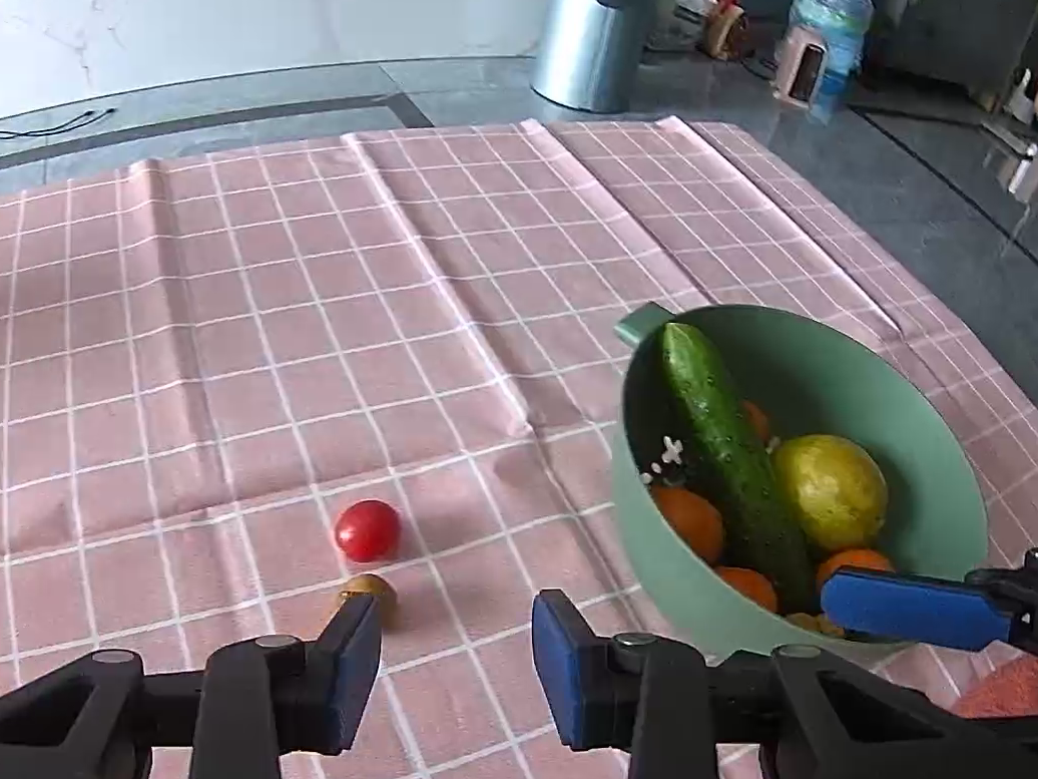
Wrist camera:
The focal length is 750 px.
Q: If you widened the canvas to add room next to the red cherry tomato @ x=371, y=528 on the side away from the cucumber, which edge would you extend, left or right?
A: left
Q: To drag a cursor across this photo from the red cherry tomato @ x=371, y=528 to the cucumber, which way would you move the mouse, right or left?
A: right
